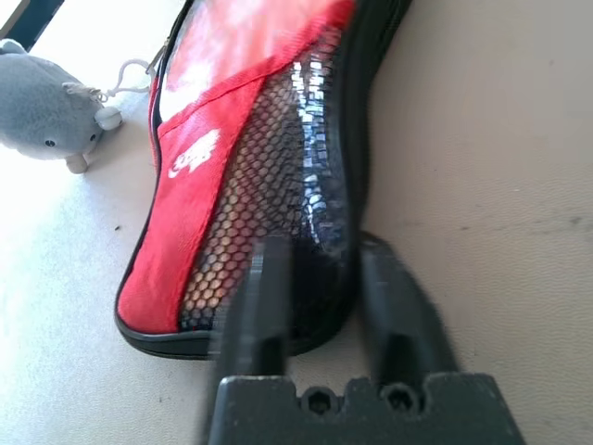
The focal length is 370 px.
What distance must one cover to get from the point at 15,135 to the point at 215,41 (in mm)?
169

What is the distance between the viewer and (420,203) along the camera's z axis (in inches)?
5.28

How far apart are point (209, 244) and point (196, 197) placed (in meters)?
0.03

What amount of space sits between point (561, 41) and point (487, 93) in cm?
2.9

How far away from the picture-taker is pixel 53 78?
267mm

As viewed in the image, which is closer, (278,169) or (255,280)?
(255,280)

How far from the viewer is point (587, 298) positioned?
0.316 feet

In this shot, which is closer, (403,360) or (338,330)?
(403,360)

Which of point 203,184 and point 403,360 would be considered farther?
point 203,184

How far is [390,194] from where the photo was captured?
0.468ft

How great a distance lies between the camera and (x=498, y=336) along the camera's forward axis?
10.3cm

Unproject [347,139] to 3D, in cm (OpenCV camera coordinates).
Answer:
(2.0, -3.0, 13.2)

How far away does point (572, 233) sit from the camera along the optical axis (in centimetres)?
10.5

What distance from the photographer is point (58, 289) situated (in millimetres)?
253

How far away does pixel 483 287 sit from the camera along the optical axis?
11.1 cm

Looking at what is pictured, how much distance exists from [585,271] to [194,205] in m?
0.14

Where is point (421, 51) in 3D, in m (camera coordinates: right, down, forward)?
(0.059, -0.078, 0.166)

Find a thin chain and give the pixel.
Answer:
[140, 74]
